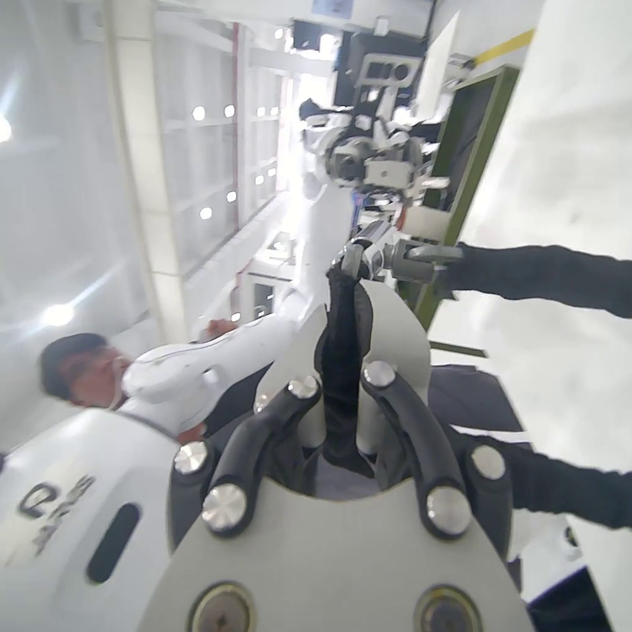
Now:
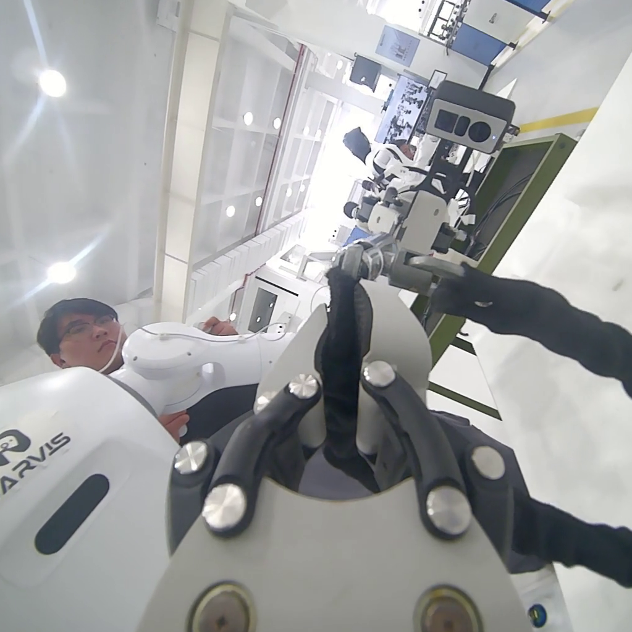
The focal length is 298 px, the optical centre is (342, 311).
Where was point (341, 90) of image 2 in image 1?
[287, 60]
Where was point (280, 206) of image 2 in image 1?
[253, 196]
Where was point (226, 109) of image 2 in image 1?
[174, 109]
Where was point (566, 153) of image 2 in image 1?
[511, 86]
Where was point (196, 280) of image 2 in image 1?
[190, 290]
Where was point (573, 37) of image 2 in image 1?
out of view
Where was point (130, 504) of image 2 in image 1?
[164, 522]
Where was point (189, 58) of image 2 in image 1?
[124, 67]
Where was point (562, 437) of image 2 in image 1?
[547, 376]
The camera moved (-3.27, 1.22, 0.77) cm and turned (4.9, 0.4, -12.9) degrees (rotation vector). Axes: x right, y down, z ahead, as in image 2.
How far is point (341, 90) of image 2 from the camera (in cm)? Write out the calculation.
In image 1: (287, 60)
Lens distortion: too large to triangulate
Estimated depth ≈ 520.0 cm
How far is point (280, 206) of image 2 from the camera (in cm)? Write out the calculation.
In image 1: (253, 196)
Lens distortion: small
Without the rotation = (253, 196) rotated by (-4.9, -0.4, 12.9) degrees = (278, 208)
Shift in x = 278 − 280 = -2 px, too small to triangulate
Estimated depth ≈ 599.6 cm
